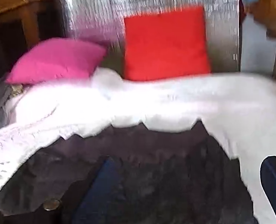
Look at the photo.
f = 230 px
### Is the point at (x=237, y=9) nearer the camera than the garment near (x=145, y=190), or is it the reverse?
The garment near (x=145, y=190).

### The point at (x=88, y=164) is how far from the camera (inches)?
~18.0 in.

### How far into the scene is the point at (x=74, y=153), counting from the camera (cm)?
~52.4 cm.

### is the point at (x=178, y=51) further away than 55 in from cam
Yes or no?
No.

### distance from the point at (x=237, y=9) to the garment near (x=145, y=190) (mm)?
~983 mm.

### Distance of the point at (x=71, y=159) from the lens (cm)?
~49.8 cm.

